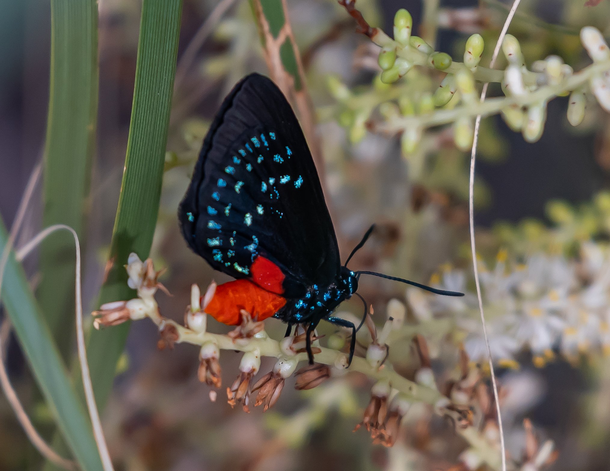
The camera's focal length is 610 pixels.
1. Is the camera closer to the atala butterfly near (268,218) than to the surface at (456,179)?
yep
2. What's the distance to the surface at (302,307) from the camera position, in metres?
0.065 metres
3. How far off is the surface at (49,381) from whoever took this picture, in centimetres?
6.0 centimetres
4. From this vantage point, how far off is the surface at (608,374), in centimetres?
9.2 centimetres
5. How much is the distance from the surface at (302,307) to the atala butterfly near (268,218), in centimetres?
1.1 centimetres
